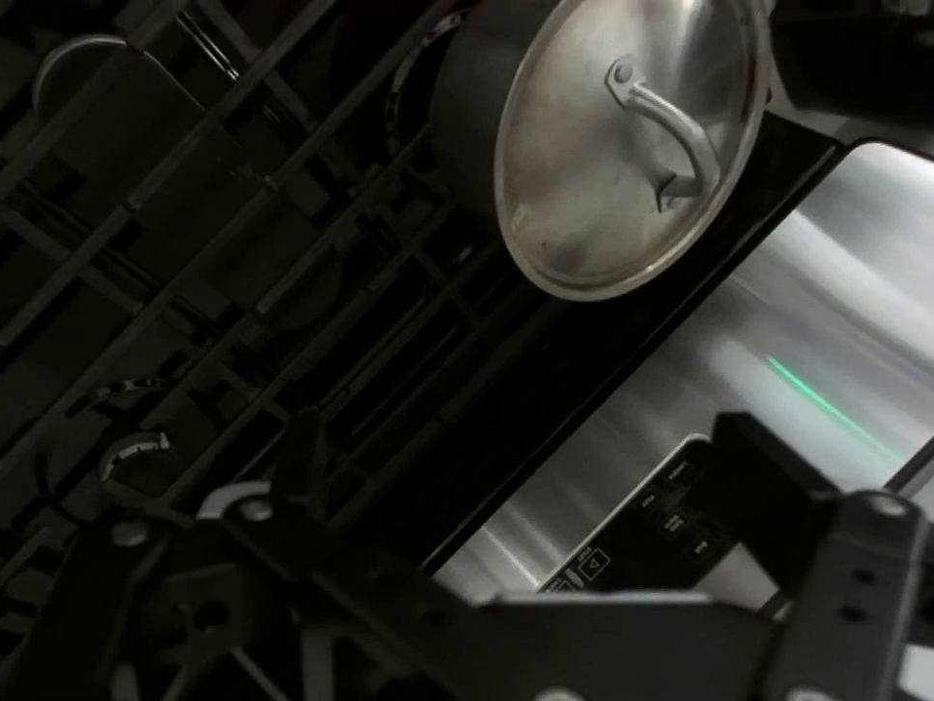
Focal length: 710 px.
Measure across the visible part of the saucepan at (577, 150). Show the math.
Physical size ≈ 18.5 cm
Edges: (434, 150), (750, 150)
Size in the image = 750 − 434 = 316 px
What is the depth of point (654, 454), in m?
0.487
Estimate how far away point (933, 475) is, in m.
0.427
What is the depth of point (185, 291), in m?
0.429
